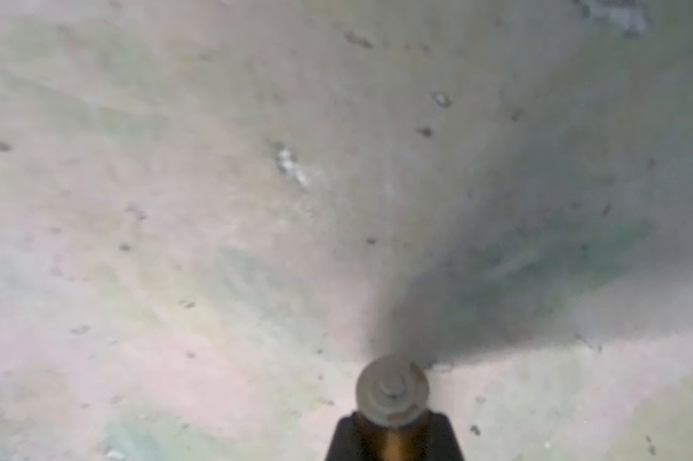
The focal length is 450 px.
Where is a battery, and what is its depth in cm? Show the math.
Location: (392, 391)
Edges: (364, 452), (424, 452)
Apparent size = 424 - 364 = 60 px
Actual size ~ 1.1 cm
Depth = focal length * actual size / apparent size = 450 * 1.1 / 60 = 8.3 cm
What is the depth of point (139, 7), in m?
0.075
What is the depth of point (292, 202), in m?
0.089
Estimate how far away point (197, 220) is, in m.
0.094
